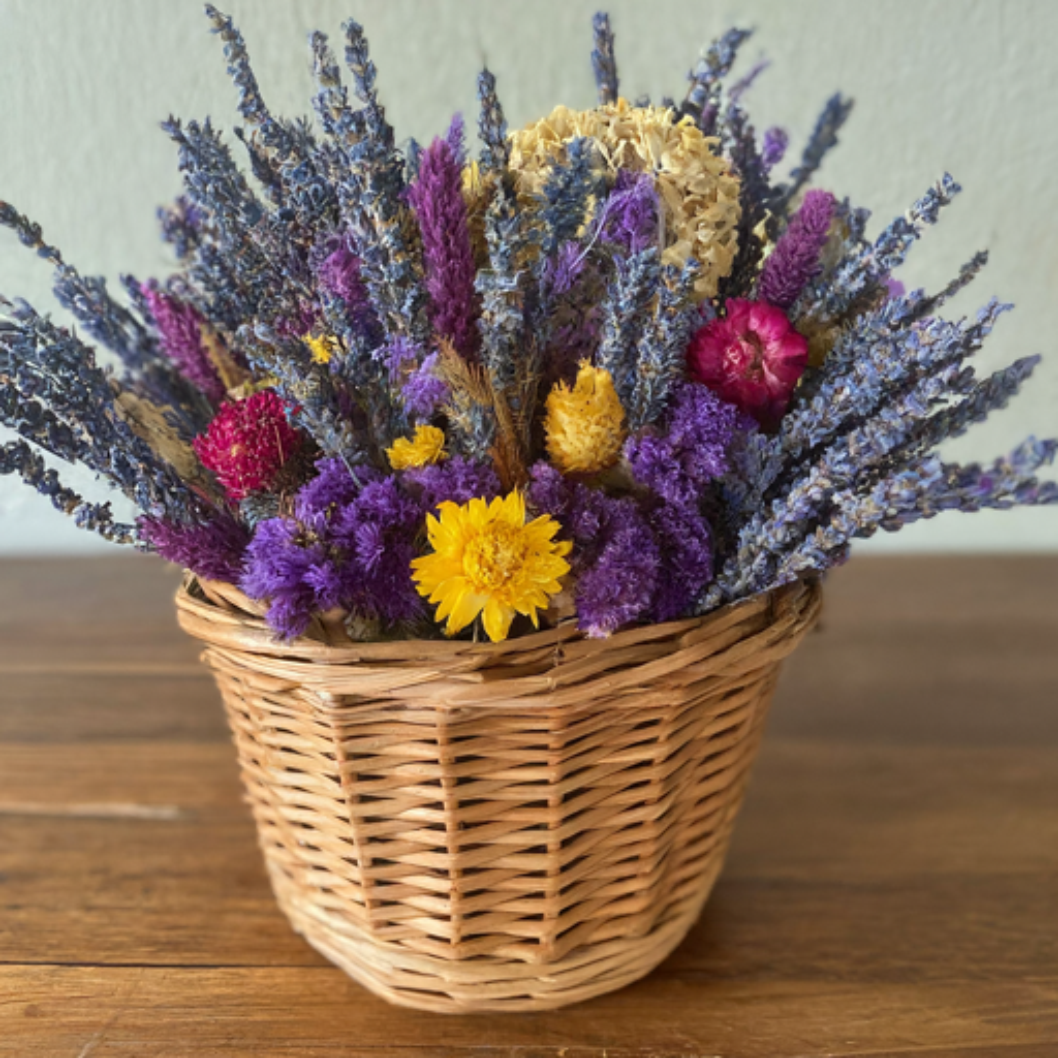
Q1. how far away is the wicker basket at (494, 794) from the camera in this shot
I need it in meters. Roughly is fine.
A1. 0.43 m.

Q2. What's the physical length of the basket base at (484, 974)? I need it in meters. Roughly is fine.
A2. 0.12 m.

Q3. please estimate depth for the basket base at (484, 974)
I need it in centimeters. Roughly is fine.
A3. 46 cm.

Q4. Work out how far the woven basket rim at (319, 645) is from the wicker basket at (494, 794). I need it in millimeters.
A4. 70 mm.

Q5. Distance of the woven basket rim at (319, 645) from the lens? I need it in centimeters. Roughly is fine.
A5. 40 cm.

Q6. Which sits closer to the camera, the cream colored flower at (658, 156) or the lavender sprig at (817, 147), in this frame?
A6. The cream colored flower.

